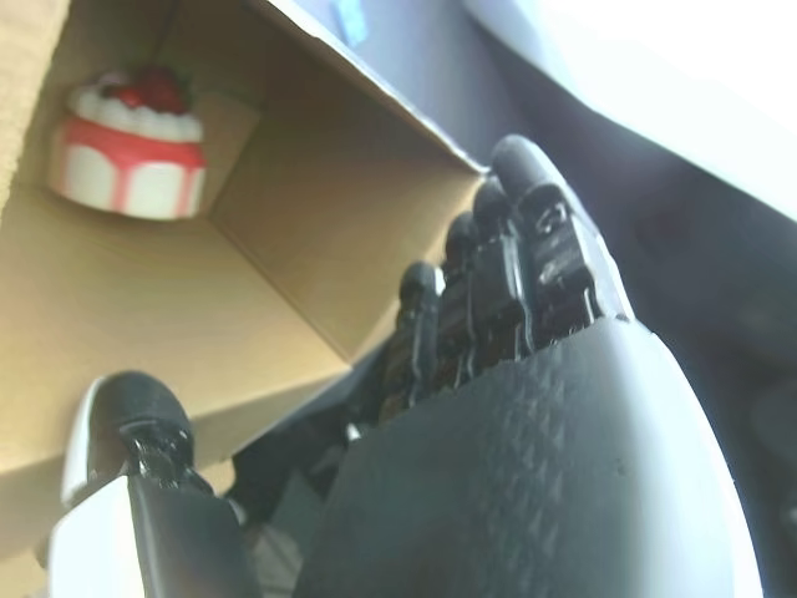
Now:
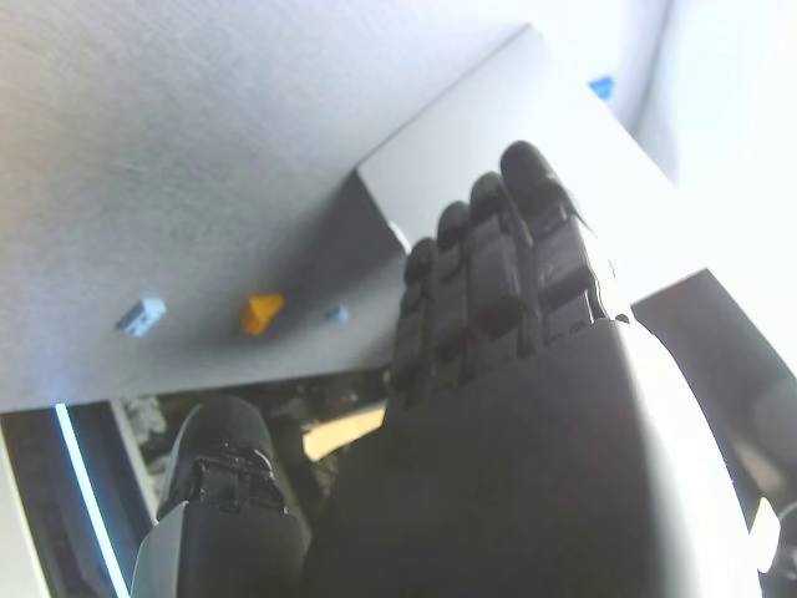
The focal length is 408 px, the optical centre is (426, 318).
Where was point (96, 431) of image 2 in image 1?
out of view
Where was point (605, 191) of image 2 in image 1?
out of view
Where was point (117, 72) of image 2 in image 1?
out of view
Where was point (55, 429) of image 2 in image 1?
out of view
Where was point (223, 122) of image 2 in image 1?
out of view
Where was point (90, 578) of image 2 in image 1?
out of view
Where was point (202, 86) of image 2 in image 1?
out of view
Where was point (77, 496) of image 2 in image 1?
out of view
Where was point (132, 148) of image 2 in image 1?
out of view
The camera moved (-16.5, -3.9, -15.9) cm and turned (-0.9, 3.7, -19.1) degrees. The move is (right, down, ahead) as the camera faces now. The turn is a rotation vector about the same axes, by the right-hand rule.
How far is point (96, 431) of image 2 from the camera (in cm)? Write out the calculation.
In image 1: out of view, so can't triangulate
Estimated depth ≈ 59.1 cm
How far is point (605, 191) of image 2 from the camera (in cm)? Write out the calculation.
In image 1: out of view, so can't triangulate
Estimated depth ≈ 22.0 cm
